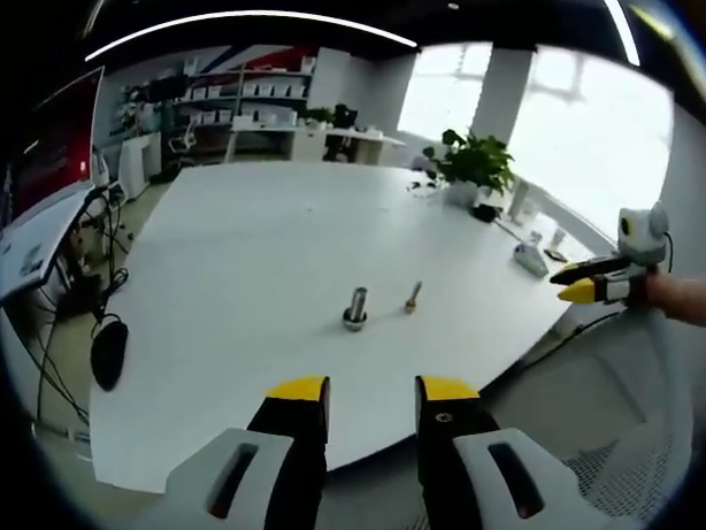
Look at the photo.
[request] Say the depth of the table seen at 237,242. No need to be exact.
[reply] Roughly 19 inches.
[request] Say the depth of the potted plant seen at 473,167. No need to be exact.
[reply] Roughly 35 inches.
[request] Say the depth of the spot at 560,196. No need to be exact.
[reply] Roughly 82 inches.
[request] Say the depth of the spot at 453,178. No need to be exact.
[reply] Roughly 37 inches.
[request] Say the depth of the spot at 216,191. No need to be exact.
[reply] Roughly 27 inches.
[request] Say the depth of the larger stud seen at 357,308. No need to be exact.
[reply] Roughly 13 inches.
[request] How far from the camera would you say the smaller bolt seen at 412,300 is? No need to be exact.
[reply] Roughly 16 inches.
[request] In three-dimensional space, how far apart are the potted plant seen at 473,167 and the spot at 453,178? No need to be exact.
[reply] Roughly 4 inches.
